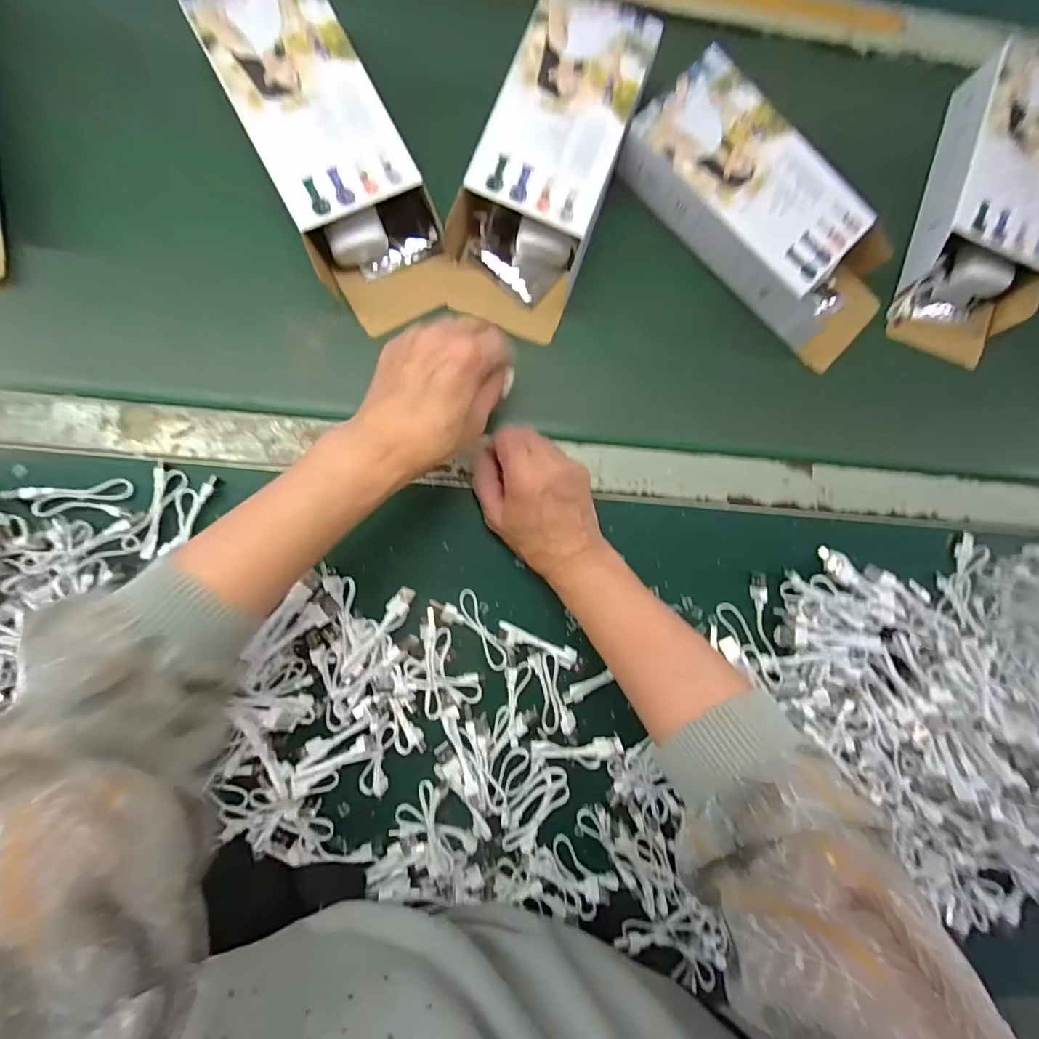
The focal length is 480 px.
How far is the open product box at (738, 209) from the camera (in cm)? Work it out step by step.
Edge pixels: (653, 98), (870, 323)
True size ≈ 26.2 cm
Size in the image = √((870 − 653)² + (323 − 98)²) = 313 px
Distance = focal length × true size ÷ size in the image = 480 × 26.2 ÷ 313 = 40.2 cm
